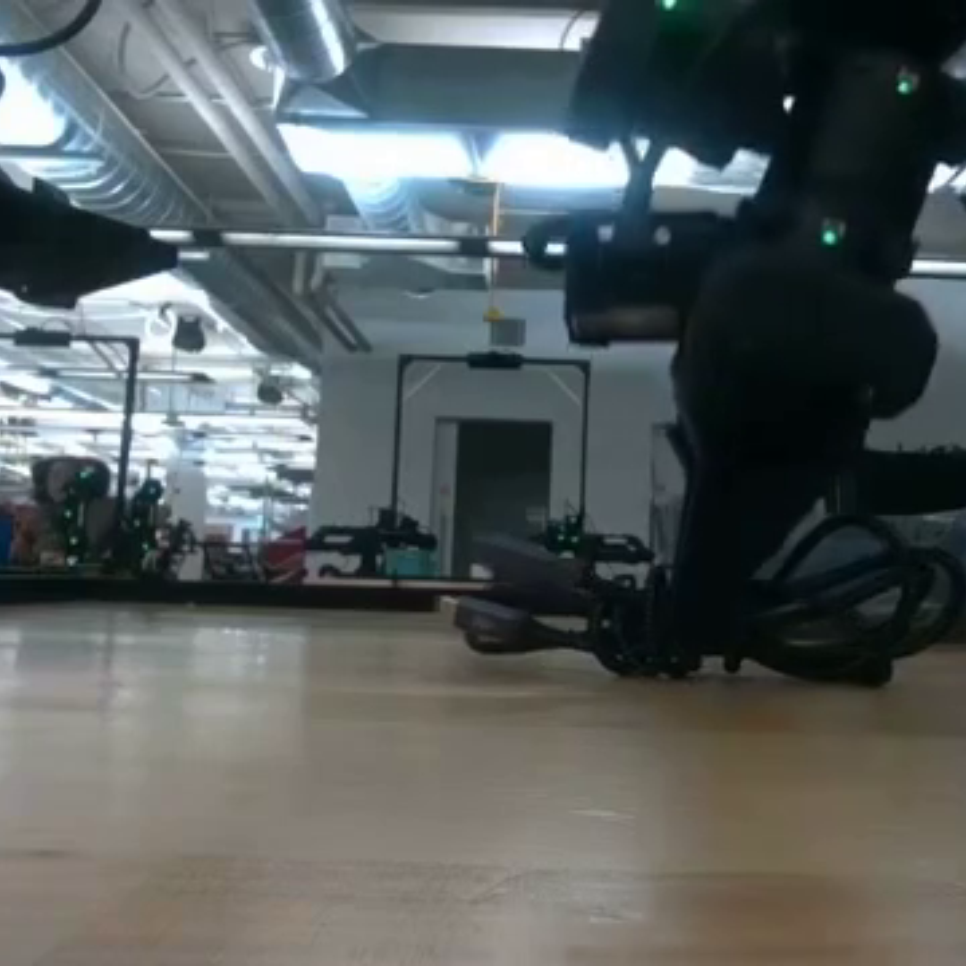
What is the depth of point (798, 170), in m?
0.298
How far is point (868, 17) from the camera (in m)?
0.318
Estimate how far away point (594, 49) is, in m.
0.289
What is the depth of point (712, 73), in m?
0.288
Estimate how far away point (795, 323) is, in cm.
22.0
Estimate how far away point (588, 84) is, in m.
0.298
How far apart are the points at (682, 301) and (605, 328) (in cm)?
4.1
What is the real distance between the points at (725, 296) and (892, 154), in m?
0.115
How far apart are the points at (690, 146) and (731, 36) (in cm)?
3.7
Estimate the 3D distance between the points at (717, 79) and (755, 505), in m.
0.141
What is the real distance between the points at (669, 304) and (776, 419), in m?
0.062
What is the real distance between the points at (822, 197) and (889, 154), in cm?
2.7
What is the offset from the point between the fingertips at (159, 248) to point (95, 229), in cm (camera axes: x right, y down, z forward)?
-1.6, -0.1, -2.5
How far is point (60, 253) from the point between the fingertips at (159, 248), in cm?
4.2
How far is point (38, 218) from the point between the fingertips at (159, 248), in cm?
4.8
